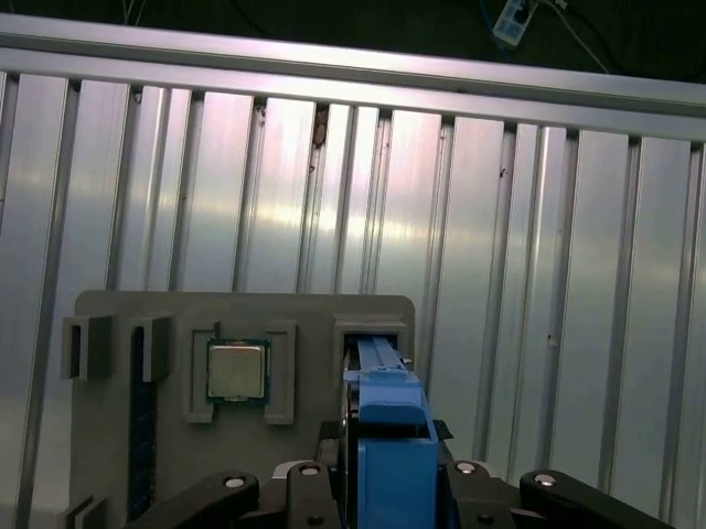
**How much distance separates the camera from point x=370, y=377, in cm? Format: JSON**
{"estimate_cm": 13.3}

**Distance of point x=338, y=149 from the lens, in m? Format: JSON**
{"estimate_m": 0.277}

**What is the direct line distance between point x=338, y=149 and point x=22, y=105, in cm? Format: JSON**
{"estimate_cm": 20.5}

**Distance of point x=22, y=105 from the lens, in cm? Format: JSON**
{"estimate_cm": 27.7}

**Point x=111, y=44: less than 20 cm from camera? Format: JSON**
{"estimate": false}

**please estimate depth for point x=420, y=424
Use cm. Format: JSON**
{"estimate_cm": 11.8}

